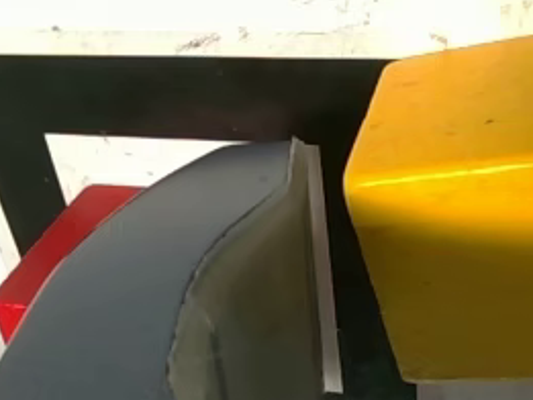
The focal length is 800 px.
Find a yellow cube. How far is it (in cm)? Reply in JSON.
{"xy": [501, 166], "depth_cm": 10.1}
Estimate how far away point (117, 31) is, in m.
0.153
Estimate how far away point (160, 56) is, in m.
0.154
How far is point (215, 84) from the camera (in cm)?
15.4
